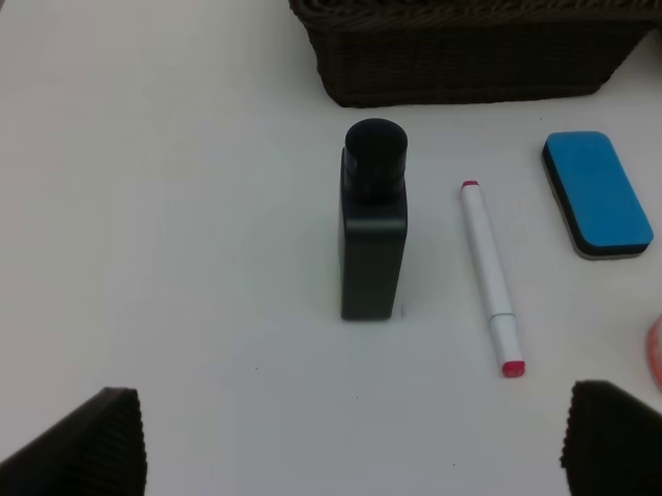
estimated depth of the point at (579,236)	0.446 m.
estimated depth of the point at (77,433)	0.099 m.
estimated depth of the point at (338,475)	0.357 m.
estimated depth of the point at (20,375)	0.384 m.
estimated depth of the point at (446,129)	0.521 m.
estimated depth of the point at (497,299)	0.411 m.
